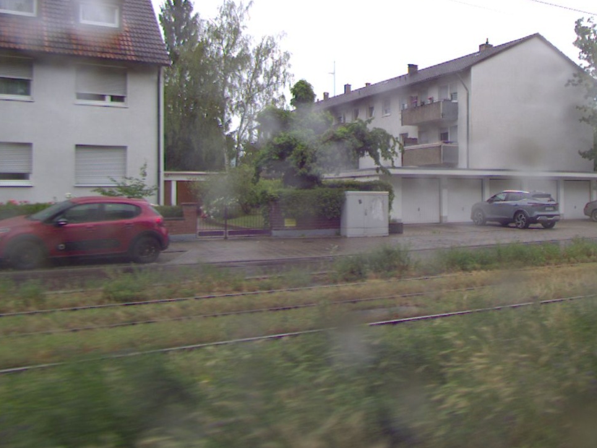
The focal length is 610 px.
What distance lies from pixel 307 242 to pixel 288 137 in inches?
216

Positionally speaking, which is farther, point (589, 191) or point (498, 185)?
point (589, 191)

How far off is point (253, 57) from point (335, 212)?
859 inches

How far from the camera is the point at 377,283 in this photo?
33.2 ft

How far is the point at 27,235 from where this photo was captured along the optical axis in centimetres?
1430

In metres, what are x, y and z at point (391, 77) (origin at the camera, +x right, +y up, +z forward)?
(7.86, 11.93, 50.34)

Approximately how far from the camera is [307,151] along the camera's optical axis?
2195 cm

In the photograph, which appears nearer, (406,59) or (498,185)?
(498,185)

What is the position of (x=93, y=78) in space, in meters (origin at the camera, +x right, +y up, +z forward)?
(-7.46, 5.12, 22.90)

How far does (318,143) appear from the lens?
20.9 meters

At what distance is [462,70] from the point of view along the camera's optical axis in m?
37.5

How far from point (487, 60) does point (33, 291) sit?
34210 mm

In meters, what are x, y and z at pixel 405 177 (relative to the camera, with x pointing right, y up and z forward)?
(5.17, 2.11, 28.80)

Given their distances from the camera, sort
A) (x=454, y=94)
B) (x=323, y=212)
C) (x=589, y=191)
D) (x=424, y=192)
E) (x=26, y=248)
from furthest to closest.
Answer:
(x=454, y=94), (x=589, y=191), (x=424, y=192), (x=323, y=212), (x=26, y=248)

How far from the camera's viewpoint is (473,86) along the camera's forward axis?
122 ft

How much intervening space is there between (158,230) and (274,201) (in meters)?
5.99

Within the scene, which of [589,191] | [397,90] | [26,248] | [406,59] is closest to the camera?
[26,248]

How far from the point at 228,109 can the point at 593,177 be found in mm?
23391

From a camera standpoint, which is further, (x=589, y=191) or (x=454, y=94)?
(x=454, y=94)

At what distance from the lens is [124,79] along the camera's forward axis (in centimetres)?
2320

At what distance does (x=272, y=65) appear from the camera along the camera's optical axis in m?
42.4

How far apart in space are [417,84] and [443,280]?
3409 cm

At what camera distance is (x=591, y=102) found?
1383 inches
